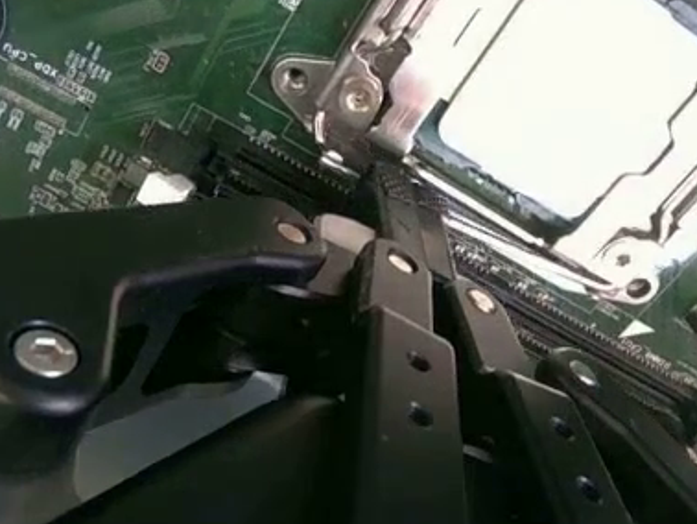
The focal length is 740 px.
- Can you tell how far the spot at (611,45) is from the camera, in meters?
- Looks like 0.138 meters.
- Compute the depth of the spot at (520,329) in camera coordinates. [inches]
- That's 7.0 inches.
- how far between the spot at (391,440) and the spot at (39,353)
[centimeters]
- ~3.6 centimeters
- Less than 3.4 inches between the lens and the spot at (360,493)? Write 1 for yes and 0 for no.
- 1
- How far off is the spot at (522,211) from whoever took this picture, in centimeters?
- Approximately 16.0 centimeters.
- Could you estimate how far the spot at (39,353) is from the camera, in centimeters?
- Looks like 6.9 centimeters.
